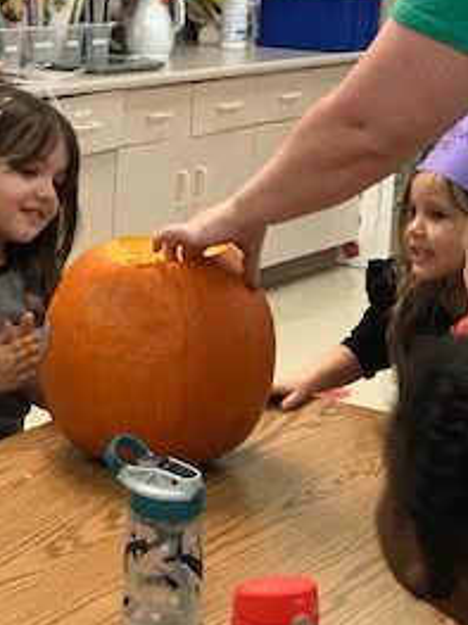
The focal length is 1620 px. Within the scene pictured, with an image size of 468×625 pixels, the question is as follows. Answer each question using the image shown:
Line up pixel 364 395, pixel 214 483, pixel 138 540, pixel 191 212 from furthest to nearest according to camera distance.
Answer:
pixel 191 212 → pixel 364 395 → pixel 214 483 → pixel 138 540

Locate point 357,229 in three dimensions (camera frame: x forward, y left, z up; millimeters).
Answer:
(6420, -486, 329)

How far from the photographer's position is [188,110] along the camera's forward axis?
522 centimetres

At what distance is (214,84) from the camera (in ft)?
17.5

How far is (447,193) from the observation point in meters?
2.23

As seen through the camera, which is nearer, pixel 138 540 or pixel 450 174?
pixel 138 540

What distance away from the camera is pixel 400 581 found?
100 cm

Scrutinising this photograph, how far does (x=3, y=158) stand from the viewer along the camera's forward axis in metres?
2.27

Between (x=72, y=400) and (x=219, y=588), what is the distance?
39 centimetres

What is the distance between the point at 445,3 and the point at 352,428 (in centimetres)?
67

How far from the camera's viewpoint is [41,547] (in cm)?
172

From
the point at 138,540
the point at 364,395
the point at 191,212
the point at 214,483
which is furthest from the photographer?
the point at 191,212

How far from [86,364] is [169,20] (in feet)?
12.2

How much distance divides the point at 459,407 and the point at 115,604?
0.72 metres

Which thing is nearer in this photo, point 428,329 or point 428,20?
point 428,20

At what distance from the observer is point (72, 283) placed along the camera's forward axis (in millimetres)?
2009

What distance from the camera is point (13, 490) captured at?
1874mm

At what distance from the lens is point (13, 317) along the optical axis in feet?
7.57

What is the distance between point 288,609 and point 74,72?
3.78 metres

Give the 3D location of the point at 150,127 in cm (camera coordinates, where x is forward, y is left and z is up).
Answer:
(506, 26, 58)

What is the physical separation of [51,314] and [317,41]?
4240mm

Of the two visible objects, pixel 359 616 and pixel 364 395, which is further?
pixel 364 395

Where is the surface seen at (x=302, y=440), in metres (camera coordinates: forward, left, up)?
(2.14, -0.09, -0.17)
